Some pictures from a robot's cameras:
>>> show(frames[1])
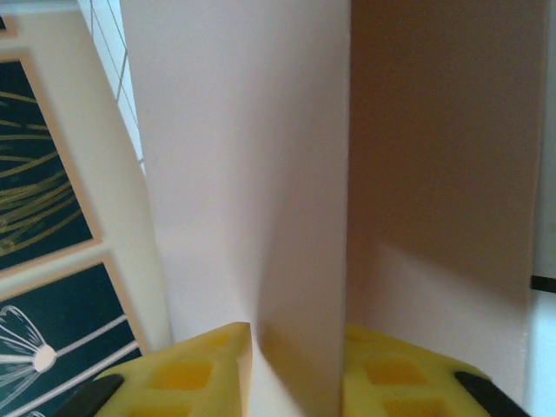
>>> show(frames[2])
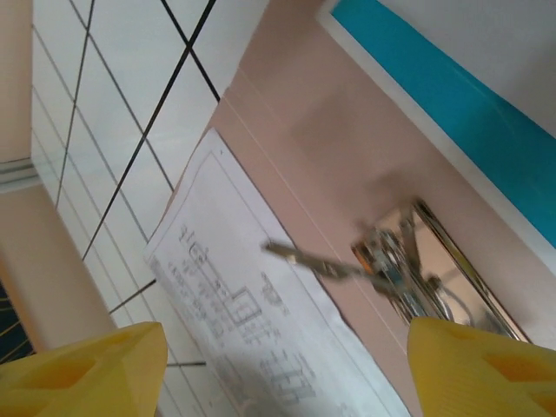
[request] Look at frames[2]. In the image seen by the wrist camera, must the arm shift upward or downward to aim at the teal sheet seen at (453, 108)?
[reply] up
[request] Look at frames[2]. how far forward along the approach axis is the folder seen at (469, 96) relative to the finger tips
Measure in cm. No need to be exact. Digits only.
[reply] 5
